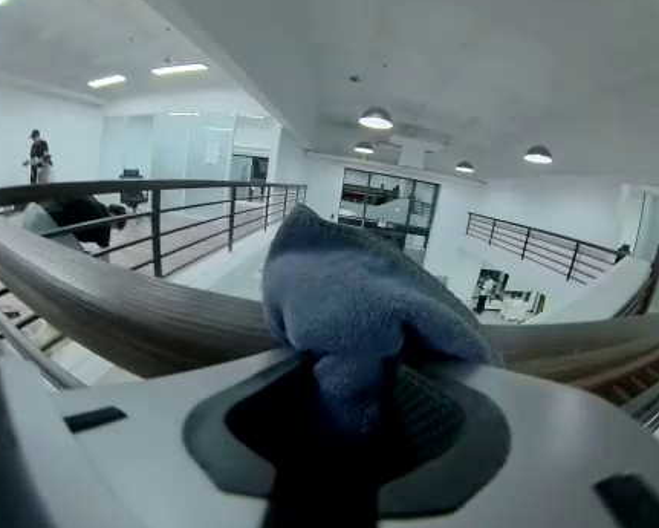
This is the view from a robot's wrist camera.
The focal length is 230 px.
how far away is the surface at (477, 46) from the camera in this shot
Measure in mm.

2127

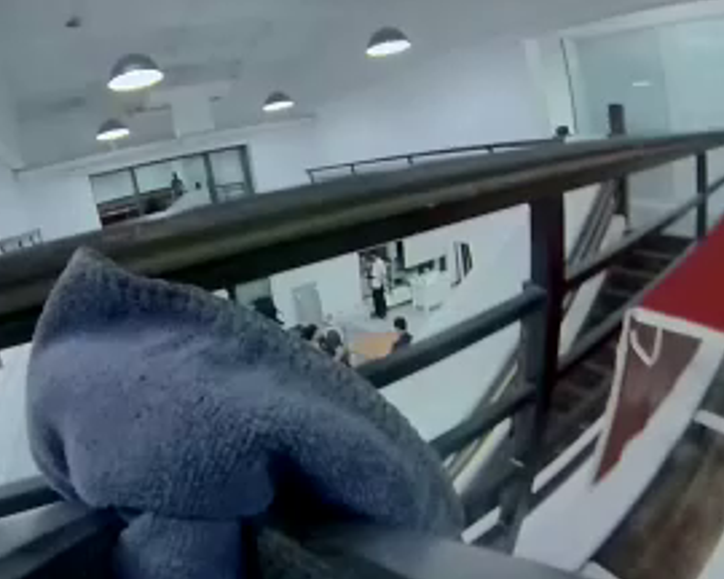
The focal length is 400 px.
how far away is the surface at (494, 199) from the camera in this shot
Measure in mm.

653

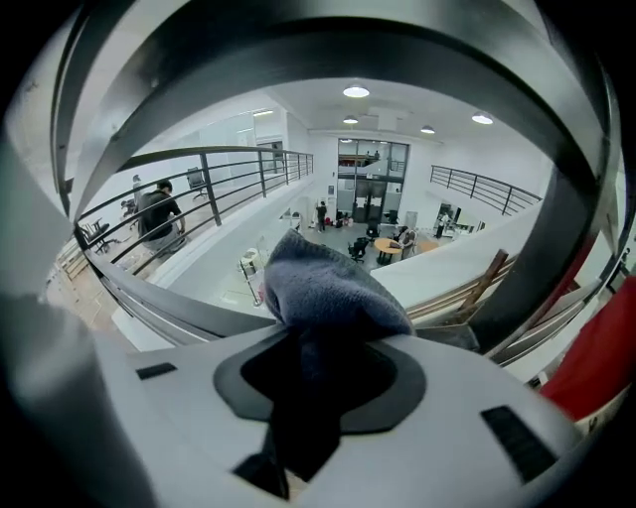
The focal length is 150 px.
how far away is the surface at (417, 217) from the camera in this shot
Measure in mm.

7731

